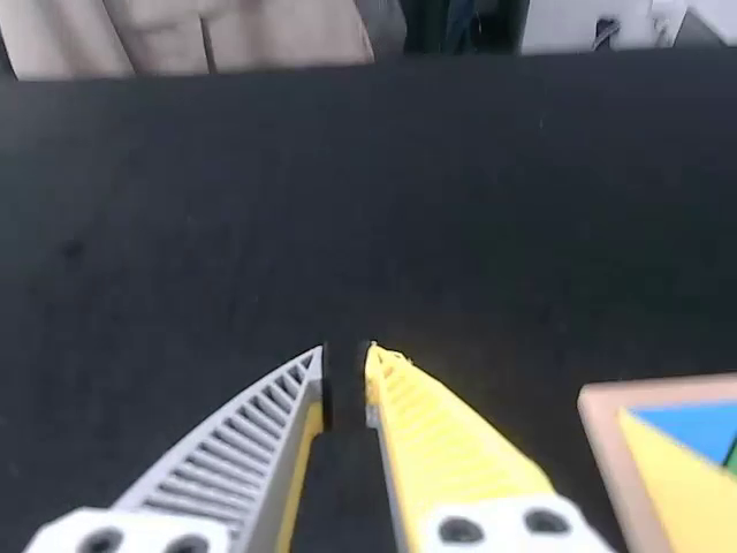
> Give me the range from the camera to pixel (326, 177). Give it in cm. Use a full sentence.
Pixel (326, 177) sits 32.4 centimeters from the camera.
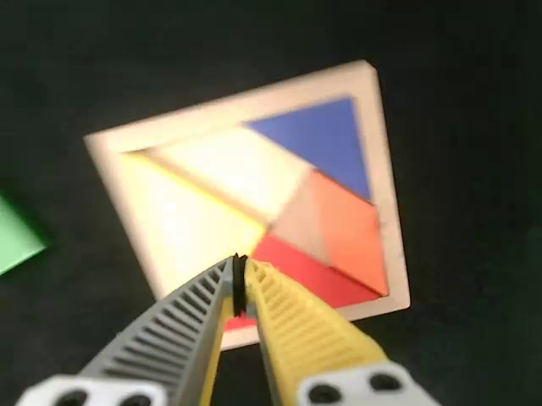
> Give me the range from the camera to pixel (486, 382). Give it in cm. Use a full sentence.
Pixel (486, 382) sits 22.1 centimeters from the camera.
